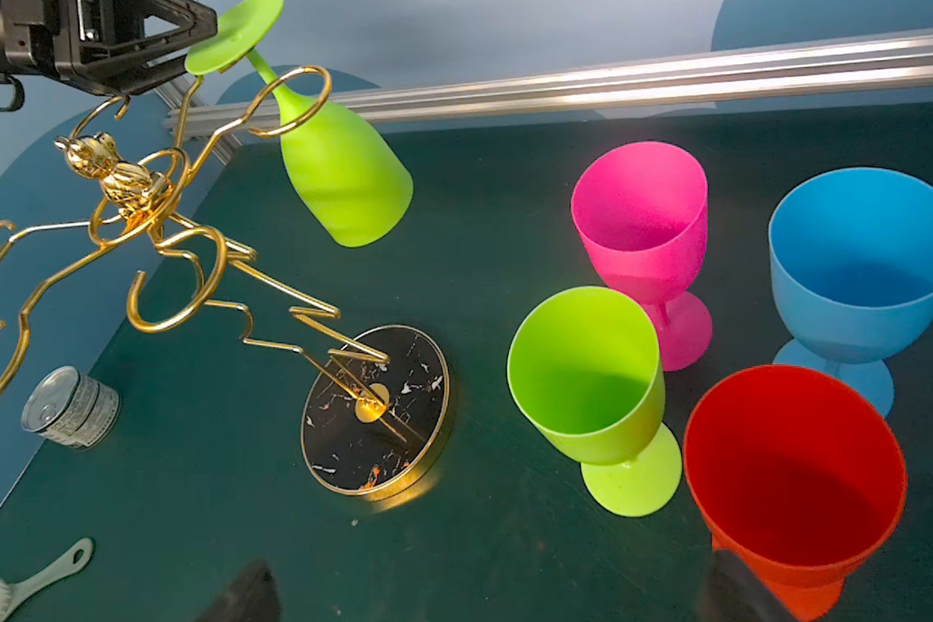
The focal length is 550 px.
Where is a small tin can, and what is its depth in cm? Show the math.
Pixel: (70, 409)
Edges: (34, 390), (108, 431)
Apparent size = √((108 − 34)² + (431 − 390)²) = 85 px
True size ≈ 9.7 cm
Distance from the camera = focal length × true size / apparent size = 550 × 9.7 / 85 = 62.8 cm
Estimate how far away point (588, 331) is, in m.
0.340
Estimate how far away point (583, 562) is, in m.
0.397
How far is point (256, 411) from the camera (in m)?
0.594
